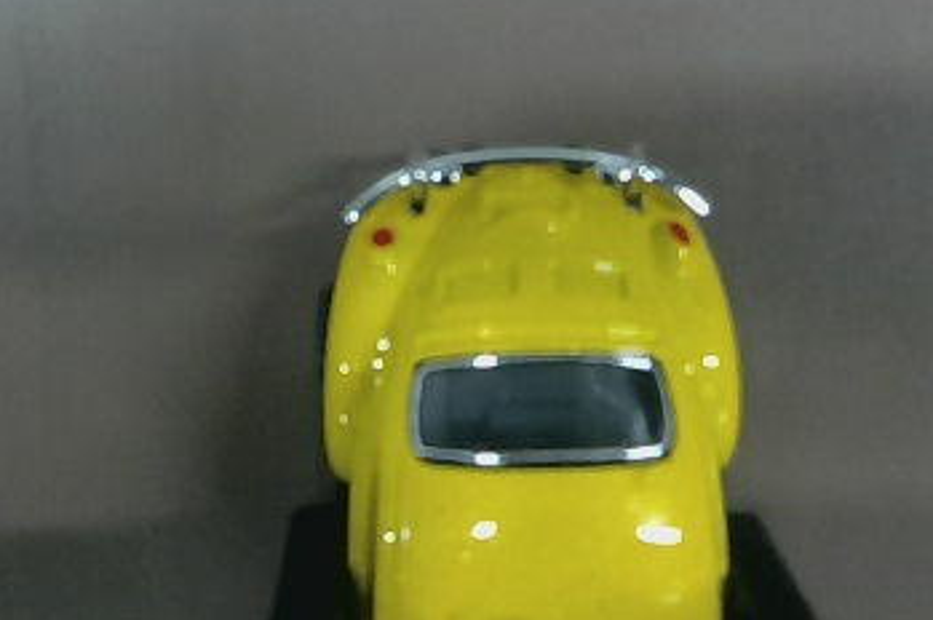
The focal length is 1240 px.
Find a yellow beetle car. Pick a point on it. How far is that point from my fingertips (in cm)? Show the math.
Where the fingertips would meet: pixel (522, 584), depth ~ 16.0 cm
Yellow beetle car: pixel (536, 362), depth ~ 12.8 cm
Ahead = object depth - fingertip depth = 12.8 - 16.0 = -3.2 cm
Right of the fingertips ~ -0.1 cm
Down from the fingertips ~ -3.5 cm
Straight-line distance = sqrt(ahead**2 + right**2 + down**2) = sqrt((-3.2)**2 + (-0.1)**2 + (-3.5)**2) = 4.7 cm
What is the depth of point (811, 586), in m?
0.16
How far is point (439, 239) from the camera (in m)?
0.14
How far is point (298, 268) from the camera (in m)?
0.16
